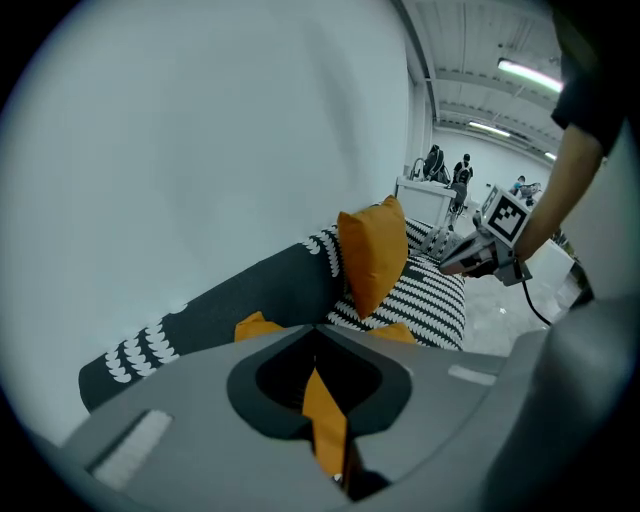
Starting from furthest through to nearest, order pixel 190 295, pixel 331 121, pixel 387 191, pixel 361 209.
1. pixel 387 191
2. pixel 361 209
3. pixel 331 121
4. pixel 190 295

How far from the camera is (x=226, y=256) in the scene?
32.4cm

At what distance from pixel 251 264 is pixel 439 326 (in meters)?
0.718

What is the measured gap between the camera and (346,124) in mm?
465

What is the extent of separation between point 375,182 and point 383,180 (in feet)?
0.528

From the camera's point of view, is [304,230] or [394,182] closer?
[304,230]

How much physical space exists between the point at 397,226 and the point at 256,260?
0.579 meters

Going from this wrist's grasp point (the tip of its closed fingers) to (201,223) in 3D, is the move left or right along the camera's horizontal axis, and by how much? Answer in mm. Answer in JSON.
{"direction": "left", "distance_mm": 245}

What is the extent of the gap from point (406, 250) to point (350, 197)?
0.402 metres

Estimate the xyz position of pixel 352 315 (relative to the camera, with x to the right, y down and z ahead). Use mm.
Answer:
(134, 244, 578)

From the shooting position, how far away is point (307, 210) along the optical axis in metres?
0.483

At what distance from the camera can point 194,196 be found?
0.228 metres

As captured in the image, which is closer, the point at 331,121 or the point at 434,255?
the point at 331,121

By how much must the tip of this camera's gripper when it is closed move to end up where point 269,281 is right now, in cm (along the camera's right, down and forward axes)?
(-13.6, 1.4, 26.4)

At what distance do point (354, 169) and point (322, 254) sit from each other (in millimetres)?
425

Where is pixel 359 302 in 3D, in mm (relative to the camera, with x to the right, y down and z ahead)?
(150, 177, 539)

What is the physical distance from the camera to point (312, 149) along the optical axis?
0.402 m

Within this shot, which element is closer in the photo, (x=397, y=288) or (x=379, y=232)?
(x=379, y=232)

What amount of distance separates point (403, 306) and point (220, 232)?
27.19 inches

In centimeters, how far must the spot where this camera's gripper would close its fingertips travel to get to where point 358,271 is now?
40.7

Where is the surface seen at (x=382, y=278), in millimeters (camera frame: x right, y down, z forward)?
(232, 86, 528)

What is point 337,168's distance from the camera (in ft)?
1.710

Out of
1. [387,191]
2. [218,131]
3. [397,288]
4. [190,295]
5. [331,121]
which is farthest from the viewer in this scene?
[387,191]

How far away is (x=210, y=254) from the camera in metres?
0.292

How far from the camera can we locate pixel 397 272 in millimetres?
621

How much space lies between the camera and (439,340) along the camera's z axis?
43.1cm

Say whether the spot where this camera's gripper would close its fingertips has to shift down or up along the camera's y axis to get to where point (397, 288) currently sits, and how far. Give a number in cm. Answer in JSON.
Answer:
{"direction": "down", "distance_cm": 10.6}
